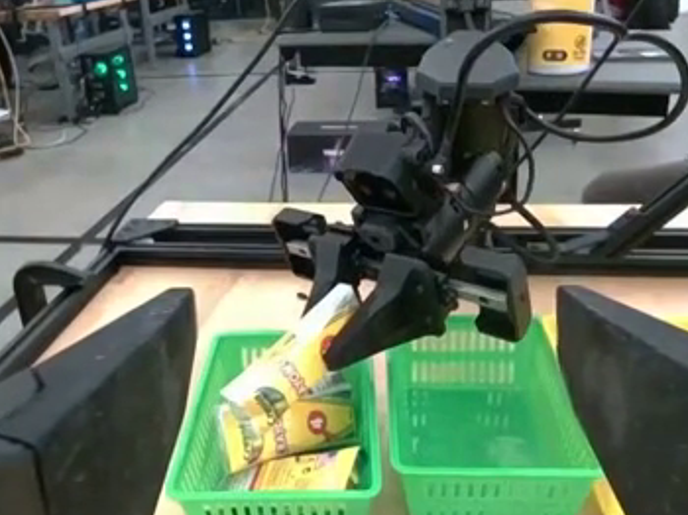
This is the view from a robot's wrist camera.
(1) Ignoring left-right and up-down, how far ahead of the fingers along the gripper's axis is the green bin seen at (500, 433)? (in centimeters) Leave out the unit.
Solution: 25.9
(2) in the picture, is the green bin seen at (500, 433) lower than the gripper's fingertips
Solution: Yes
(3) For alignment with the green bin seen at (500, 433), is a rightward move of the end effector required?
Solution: Yes
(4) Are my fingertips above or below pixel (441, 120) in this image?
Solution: Below
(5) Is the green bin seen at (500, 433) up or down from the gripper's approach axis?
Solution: down
